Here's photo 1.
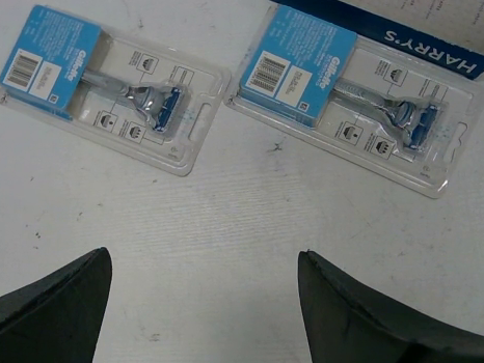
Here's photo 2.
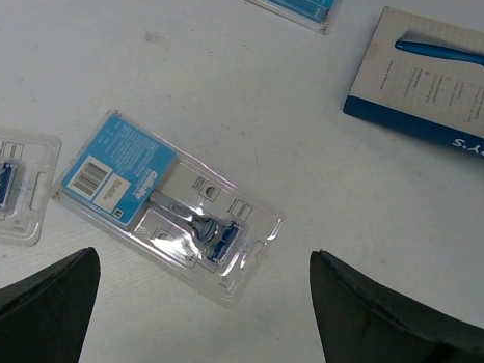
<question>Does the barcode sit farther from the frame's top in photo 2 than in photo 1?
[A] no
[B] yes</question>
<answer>B</answer>
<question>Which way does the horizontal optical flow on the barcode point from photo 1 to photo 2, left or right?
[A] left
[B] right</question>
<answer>A</answer>
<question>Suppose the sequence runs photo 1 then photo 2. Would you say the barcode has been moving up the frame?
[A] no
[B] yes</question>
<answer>A</answer>
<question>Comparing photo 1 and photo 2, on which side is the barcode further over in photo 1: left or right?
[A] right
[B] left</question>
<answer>A</answer>
